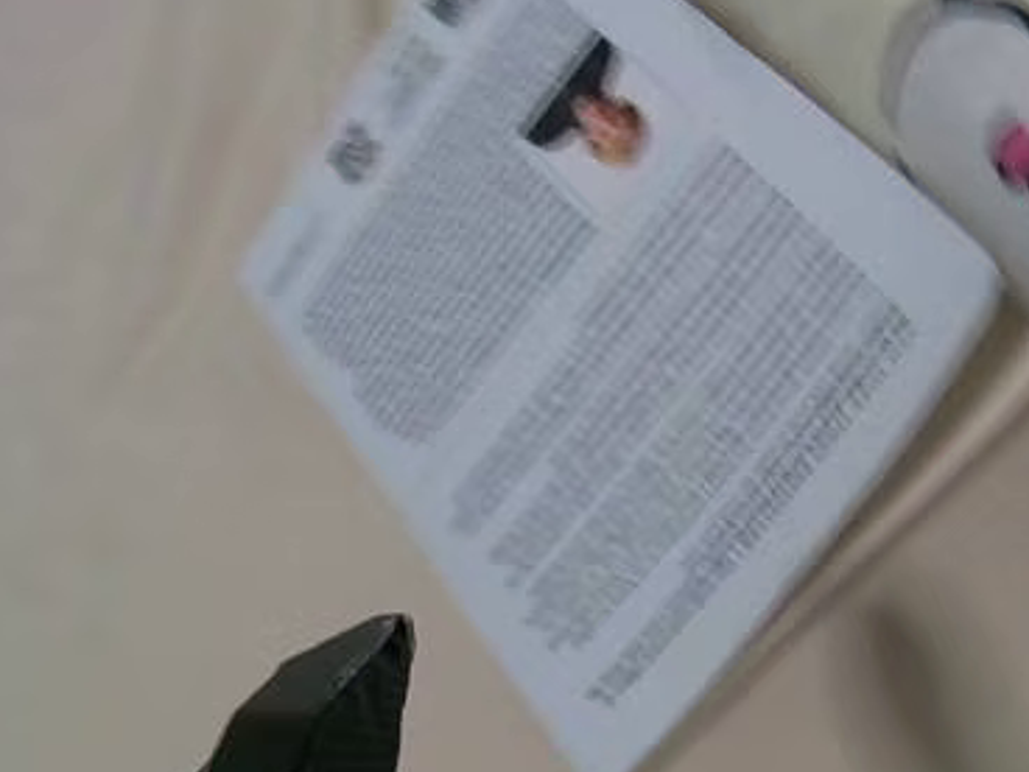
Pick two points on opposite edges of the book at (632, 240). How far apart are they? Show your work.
Real size ~ 12.5 cm
Opposite edges: (402, 512), (775, 73)
Apparent size = sqrt((775 - 402)**2 + (512 - 73)**2) = 576 px
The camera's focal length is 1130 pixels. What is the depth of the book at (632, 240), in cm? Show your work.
Distance = focal length * real size / apparent size = 1130 * 12.5 / 576 = 24.5 cm
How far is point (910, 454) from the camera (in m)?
0.212
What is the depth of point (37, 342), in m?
0.355
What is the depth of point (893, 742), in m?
0.199
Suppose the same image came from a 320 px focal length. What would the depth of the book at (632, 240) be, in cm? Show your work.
Distance = focal length * real size / apparent size = 320 * 12.5 / 576 = 6.9 cm
